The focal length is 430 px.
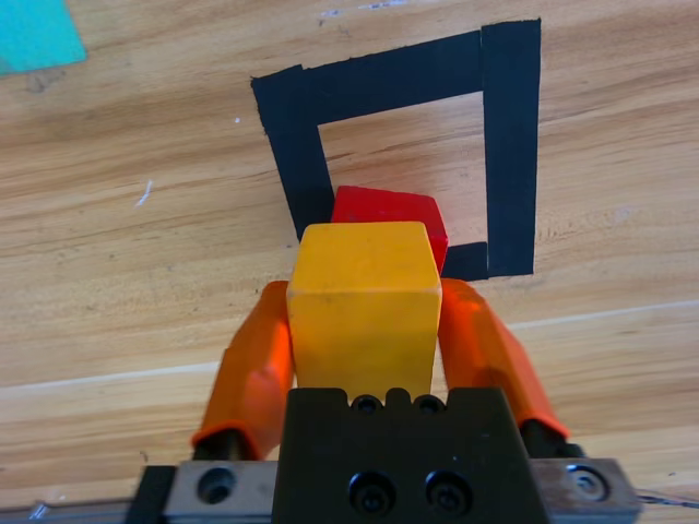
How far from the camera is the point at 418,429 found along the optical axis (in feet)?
0.24

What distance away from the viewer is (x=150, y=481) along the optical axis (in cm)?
7.8

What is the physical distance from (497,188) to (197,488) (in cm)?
15.0

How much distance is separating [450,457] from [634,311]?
0.589ft

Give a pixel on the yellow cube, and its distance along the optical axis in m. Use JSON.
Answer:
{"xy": [364, 305], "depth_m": 0.114}

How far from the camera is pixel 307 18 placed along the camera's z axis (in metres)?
0.14

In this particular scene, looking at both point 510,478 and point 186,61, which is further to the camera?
point 186,61

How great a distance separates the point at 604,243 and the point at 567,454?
12.8 centimetres

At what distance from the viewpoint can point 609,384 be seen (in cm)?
22.8

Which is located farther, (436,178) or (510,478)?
(436,178)

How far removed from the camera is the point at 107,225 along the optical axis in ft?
0.62

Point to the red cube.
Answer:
(393,216)

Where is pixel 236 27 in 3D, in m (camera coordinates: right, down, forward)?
(-0.039, -0.085, 0.147)

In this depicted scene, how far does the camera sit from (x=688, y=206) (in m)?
0.17

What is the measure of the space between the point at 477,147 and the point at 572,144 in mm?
36

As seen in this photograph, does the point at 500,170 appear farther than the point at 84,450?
No

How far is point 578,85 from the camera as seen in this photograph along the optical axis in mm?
153

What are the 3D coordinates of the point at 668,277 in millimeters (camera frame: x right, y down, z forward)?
(145, 3, 193)

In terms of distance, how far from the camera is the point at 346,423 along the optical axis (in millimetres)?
76
